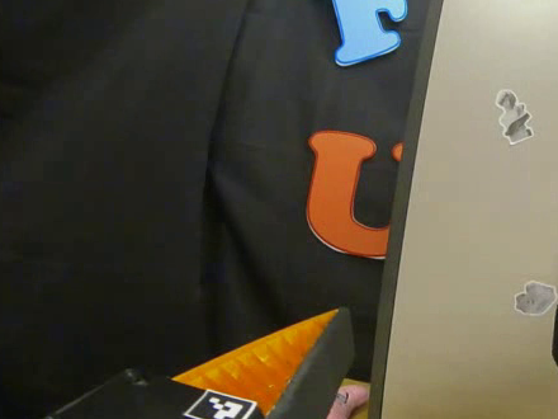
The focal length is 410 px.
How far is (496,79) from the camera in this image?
1.130ft

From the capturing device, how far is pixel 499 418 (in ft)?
1.226

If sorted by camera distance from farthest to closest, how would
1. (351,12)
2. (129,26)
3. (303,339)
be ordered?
(351,12), (129,26), (303,339)

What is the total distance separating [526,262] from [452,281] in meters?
0.080

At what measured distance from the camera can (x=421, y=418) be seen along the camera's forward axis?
41.6 cm

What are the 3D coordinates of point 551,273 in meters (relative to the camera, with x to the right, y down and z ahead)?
(0.259, 0.085, 0.334)

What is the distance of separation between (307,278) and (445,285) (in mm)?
548

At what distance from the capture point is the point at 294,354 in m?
0.127

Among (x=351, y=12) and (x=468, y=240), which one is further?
(x=351, y=12)

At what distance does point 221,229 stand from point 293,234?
0.177m

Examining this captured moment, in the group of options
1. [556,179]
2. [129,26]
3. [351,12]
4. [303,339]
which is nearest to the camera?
[303,339]

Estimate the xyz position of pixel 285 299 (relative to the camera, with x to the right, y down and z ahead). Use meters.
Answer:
(0.003, 0.230, 0.928)

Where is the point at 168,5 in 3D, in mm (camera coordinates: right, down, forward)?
(-258, -407, 688)

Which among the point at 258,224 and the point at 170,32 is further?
the point at 258,224

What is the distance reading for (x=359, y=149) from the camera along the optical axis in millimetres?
866

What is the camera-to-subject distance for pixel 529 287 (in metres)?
0.345

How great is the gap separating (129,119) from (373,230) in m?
0.555

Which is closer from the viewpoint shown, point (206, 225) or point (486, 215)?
point (486, 215)

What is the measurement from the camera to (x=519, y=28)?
32.9cm

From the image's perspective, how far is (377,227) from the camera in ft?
2.816

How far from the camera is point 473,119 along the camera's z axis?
358 mm

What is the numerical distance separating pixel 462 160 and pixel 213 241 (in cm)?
69.5

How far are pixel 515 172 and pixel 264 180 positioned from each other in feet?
2.084
